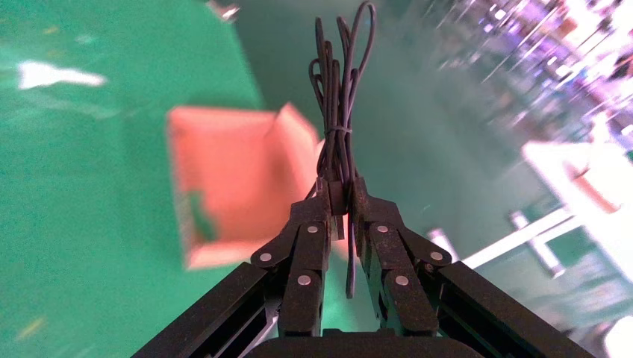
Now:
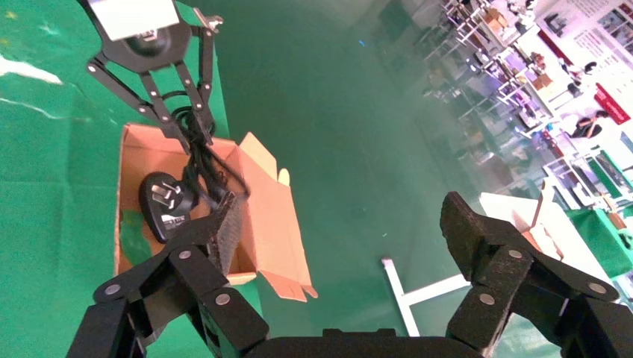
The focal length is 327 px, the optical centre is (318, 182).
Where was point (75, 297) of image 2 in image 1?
[155, 275]
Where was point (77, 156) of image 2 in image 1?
[130, 148]
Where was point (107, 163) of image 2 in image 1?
[158, 151]
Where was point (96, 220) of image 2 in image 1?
[159, 203]
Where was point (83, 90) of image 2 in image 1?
[124, 87]
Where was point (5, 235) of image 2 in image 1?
[83, 223]
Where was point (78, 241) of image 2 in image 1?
[147, 224]
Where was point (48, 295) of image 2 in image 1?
[131, 275]
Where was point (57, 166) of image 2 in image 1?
[114, 158]
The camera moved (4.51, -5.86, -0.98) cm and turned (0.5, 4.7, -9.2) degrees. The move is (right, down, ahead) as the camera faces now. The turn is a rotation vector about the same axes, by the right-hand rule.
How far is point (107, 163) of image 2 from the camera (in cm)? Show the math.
In image 1: (158, 151)
Lens distortion: small
With the camera's turn undone = (158, 151) rotated by (-0.5, -4.7, 9.2) degrees = (131, 124)
Shift in y = 124 − 163 = -39 px
Pixels from centre = 124 − 182 = -58 px
Depth = (focal length × move down − pixels from centre × move ahead) / shift = (327 × (-5.86) − (-58) × (-0.98)) / (-39) = (-1916.22 − 56.84) / (-39) = -1973.06 / (-39) = 50.6 cm
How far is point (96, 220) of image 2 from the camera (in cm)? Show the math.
In image 1: (159, 203)
Lens distortion: small
With the camera's turn undone = (159, 203) rotated by (-0.5, -4.7, 9.2) degrees = (123, 178)
Shift in y = 178 − 220 = -42 px
Pixels from centre = 178 − 182 = -4 px
Depth = (focal length × move down − pixels from centre × move ahead) / shift = (327 × (-5.86) − (-4) × (-0.98)) / (-42) = (-1916.22 − 3.92) / (-42) = -1920.14 / (-42) = 45.7 cm
